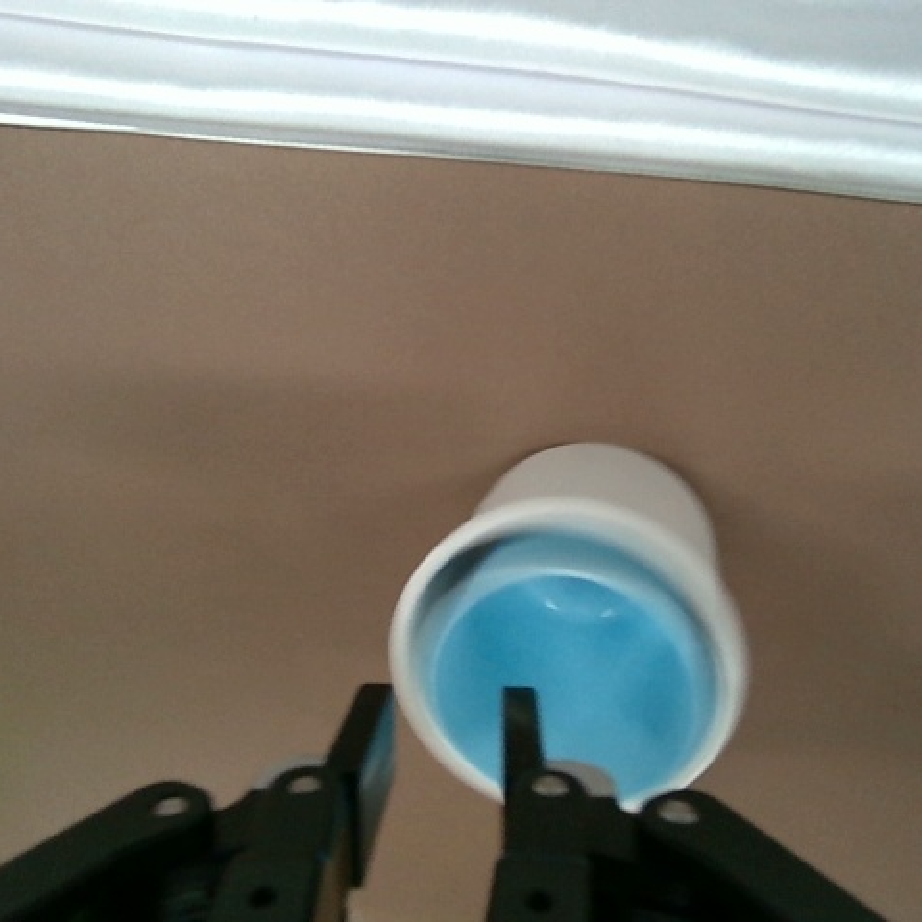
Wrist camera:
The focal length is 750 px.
Please say distance from gripper finger tip until the blue cup seen at (582, 655). Report lengths in mm.
=> 63
